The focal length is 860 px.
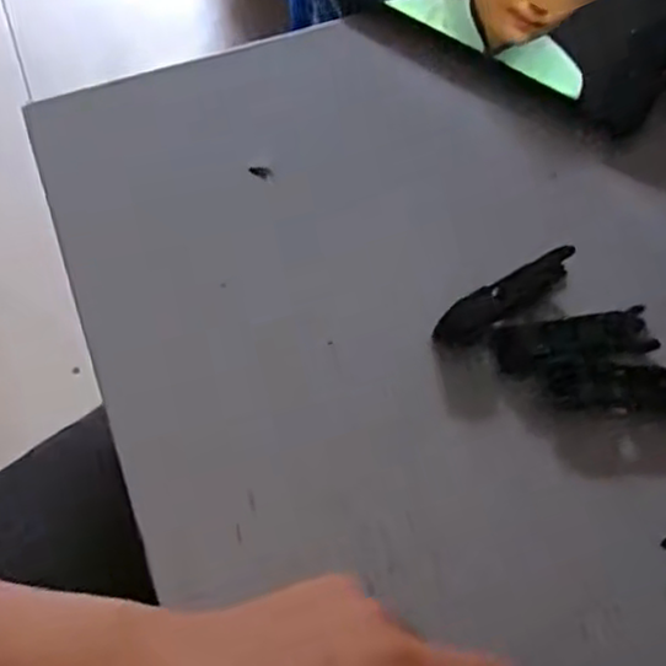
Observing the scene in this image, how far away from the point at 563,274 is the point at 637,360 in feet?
0.15

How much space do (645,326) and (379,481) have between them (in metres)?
0.13

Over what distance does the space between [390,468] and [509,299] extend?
85mm

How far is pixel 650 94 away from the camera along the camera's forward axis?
0.38 meters

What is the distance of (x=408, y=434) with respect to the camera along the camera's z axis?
13.24 inches

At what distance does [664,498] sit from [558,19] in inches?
8.84

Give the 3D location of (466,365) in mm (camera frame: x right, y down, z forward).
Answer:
(54, 13, 345)

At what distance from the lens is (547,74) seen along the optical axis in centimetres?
38.7

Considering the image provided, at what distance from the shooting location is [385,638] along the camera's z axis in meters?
0.26

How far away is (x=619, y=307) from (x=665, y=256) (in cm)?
3.2

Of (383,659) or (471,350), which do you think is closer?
(383,659)

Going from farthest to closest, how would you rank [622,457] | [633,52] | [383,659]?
[633,52], [622,457], [383,659]

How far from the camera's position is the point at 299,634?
10.53 inches

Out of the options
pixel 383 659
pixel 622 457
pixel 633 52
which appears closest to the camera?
pixel 383 659

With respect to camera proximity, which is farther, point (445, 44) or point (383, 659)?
point (445, 44)

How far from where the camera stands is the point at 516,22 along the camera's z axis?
0.40 meters

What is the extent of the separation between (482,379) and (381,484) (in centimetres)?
5.8

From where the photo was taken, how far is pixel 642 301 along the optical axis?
352 millimetres

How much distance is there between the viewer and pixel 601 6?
0.39 metres

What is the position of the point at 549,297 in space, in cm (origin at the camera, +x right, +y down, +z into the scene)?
(8.9, -1.4, 34.8)

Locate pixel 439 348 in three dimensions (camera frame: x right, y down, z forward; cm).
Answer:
(4.3, 0.6, 34.9)

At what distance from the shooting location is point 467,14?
406 millimetres

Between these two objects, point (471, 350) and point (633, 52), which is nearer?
point (471, 350)
